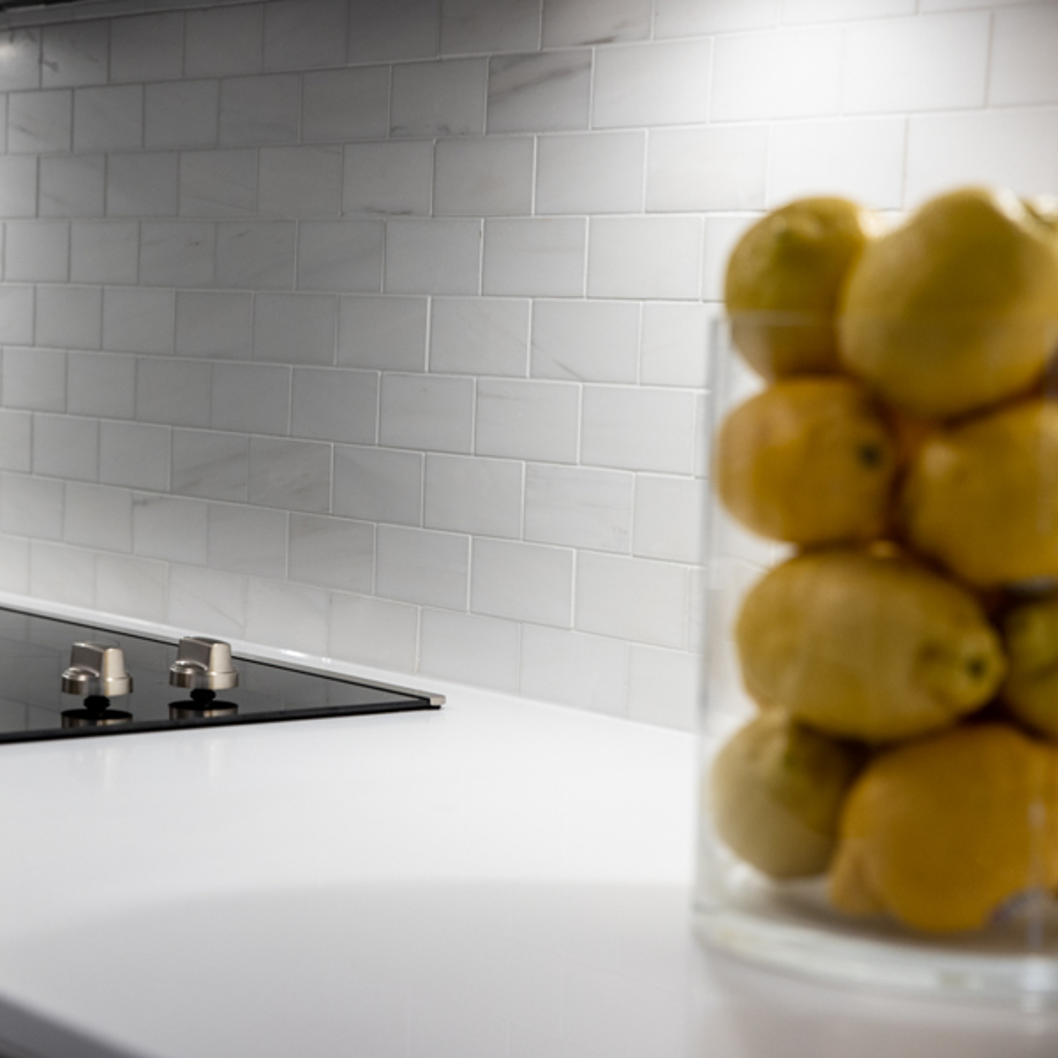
Seen from the camera, the subway tile at (917, 64) lies at a depth of 2.01 m.
